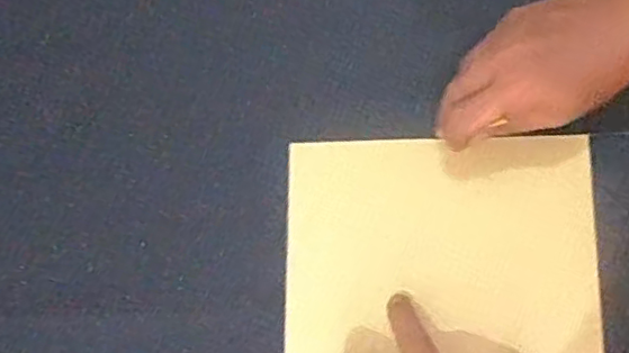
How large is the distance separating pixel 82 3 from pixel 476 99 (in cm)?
38.0

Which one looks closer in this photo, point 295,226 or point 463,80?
point 463,80

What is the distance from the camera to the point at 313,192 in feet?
1.58

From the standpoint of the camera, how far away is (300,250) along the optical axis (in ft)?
1.57

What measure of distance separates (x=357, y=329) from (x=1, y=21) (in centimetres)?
39.1

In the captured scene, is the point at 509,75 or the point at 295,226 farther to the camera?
the point at 295,226

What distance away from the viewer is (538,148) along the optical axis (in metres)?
0.46

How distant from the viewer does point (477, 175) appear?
1.539 ft

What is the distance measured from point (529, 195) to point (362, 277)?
0.437 ft

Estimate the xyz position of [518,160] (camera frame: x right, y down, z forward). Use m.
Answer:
(0.148, -0.011, 0.461)

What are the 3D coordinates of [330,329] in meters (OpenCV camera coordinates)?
(0.014, 0.109, 0.472)

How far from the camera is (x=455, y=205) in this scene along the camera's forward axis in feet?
1.55

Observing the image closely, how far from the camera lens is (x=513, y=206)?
0.46 meters

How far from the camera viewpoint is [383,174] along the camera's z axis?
0.48 m

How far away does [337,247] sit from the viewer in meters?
0.47

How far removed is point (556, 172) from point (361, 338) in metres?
0.18

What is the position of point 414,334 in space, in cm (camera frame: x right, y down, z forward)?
(6.6, 10.2, 42.1)

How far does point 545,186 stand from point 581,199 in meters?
0.03

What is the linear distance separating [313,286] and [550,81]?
0.720ft

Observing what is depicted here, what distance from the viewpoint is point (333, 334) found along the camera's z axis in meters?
0.47
